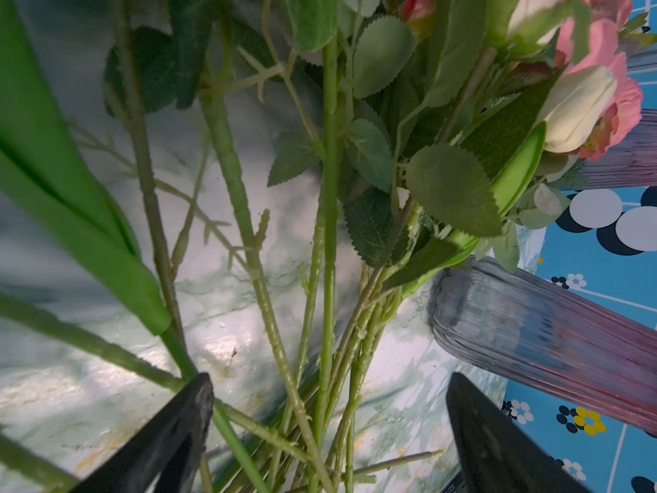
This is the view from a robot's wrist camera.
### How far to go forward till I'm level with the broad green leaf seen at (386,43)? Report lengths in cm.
About 7.6 cm

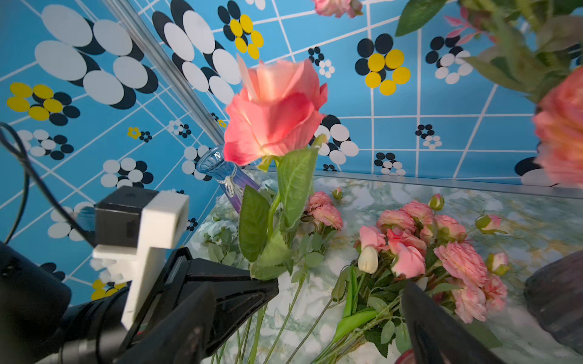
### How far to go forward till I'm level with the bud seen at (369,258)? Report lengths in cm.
About 20.8 cm

